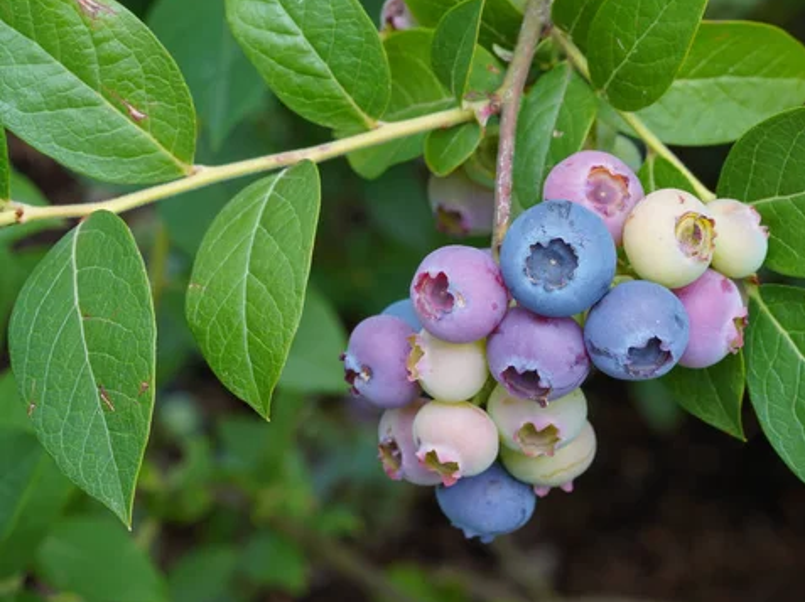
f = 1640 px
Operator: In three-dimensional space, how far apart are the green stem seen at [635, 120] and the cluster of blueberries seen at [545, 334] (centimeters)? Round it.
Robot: ~5 centimetres
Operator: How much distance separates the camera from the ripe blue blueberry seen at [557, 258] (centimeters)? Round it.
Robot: ~20 centimetres
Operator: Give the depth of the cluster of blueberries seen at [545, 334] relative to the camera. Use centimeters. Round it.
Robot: ~20 centimetres
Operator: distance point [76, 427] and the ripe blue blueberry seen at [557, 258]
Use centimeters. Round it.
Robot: ~7 centimetres
